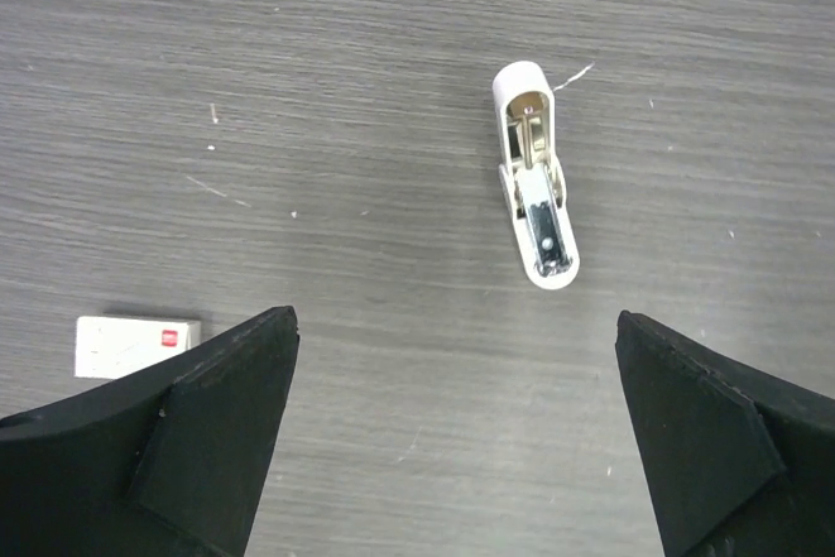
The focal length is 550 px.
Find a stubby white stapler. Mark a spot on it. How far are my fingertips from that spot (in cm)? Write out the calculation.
Where the fingertips would meet: at (453, 322), depth ≈ 14.9 cm
Stubby white stapler: at (529, 168), depth ≈ 25.4 cm
Ahead = object depth - fingertip depth = 25.4 - 14.9 = 10.5 cm
Right of the fingertips ≈ 3.3 cm
Down from the fingertips ≈ -5.9 cm
Distance = √(ahead² + right² + down²) = √(10.5² + 3.3² + (-5.9)²) = 12.5 cm
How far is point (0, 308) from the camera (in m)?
0.28
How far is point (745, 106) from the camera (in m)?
0.28
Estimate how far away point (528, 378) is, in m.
0.28
